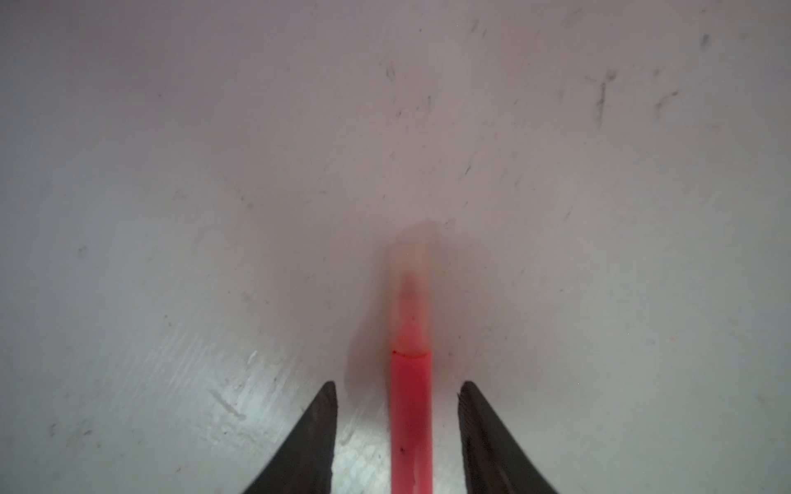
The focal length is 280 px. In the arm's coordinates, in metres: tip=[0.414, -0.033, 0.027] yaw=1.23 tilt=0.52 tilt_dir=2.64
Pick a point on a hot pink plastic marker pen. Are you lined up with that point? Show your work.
Hot pink plastic marker pen: at (415, 434)
Going straight down, the gripper lands at: (396, 401)
Error right in the image ≈ 0.006 m
Error up in the image ≈ -0.012 m
Image right, in the arm's axes = (cos(yaw), sin(yaw)) = (cos(1.23), sin(1.23)) = (0.334, 0.942)
Image up, in the arm's axes = (-sin(yaw), cos(yaw)) = (-0.942, 0.334)
Move = error right * image right + error up * image up = 0.006 * (0.334, 0.942) + (-0.012) * (-0.942, 0.334) = (0.013, 0.002) m
Goal = tip + move = (0.414, -0.033) + (0.013, 0.002) = (0.427, -0.031) m
Length of the move = sqrt(0.013^2 + 0.002^2) = 0.013 m
Lined up (within 0.02 m)? 0.013 < 0.02, so yes
